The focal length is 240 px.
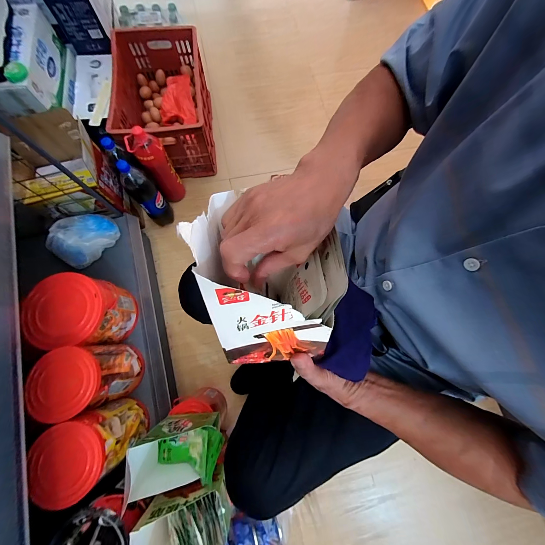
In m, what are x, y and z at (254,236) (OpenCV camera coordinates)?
(-0.014, -0.027, 0.181)

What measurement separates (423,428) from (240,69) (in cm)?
148.5

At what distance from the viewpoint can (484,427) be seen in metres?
0.255

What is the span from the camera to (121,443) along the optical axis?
0.500 metres

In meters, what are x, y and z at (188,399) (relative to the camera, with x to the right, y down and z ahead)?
(-0.216, 0.324, 0.614)

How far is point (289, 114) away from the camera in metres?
1.122

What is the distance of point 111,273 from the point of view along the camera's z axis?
2.345ft

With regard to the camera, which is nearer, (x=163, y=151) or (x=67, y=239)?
(x=67, y=239)

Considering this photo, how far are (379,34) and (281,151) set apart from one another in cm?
86.8

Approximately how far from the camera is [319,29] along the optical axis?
1.226 meters

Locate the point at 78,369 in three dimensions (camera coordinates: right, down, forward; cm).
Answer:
(-38.3, 19.1, 47.4)

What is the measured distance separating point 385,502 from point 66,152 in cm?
141.2

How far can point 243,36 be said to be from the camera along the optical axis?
1175 mm

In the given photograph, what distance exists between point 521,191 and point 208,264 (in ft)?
0.772

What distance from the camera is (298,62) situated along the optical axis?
1.187 metres

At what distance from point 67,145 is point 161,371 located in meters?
0.732

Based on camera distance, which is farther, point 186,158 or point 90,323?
point 186,158

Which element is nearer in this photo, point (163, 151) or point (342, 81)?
point (163, 151)

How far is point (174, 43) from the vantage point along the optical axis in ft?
2.935

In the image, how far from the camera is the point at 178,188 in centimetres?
93.3

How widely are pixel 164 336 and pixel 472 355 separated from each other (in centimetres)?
79.6

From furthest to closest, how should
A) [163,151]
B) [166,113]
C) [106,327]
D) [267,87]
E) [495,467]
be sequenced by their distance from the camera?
[267,87], [166,113], [163,151], [106,327], [495,467]

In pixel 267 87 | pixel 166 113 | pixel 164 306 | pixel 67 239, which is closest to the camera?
pixel 67 239
